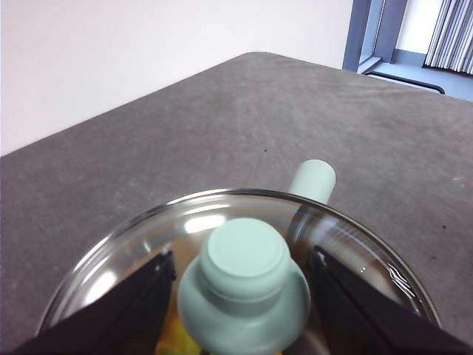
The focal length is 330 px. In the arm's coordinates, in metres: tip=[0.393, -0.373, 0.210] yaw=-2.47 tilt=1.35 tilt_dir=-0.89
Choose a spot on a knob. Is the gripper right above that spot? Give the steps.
Knob: pixel (244, 291)
Where the gripper would land: (244, 258)
Error right in the image ≈ 0.000 m
Error up in the image ≈ -0.027 m
Image right, in the arm's axes = (cos(yaw), sin(yaw)) = (cos(-2.47), sin(-2.47)) = (-0.783, -0.622)
Image up, in the arm's axes = (-sin(yaw), cos(yaw)) = (0.622, -0.783)
Move = error right × image right + error up × image up = 0.000 × (-0.783, -0.622) + (-0.027) × (0.622, -0.783) = (-0.017, 0.021) m
Target = tip + move = (0.393, -0.373) + (-0.017, 0.021) = (0.376, -0.352) m
Distance to move = √((-0.017)² + 0.021²) = 0.027 m
Lined up (within 0.02 m)? 0.027 ≥ 0.02, so no
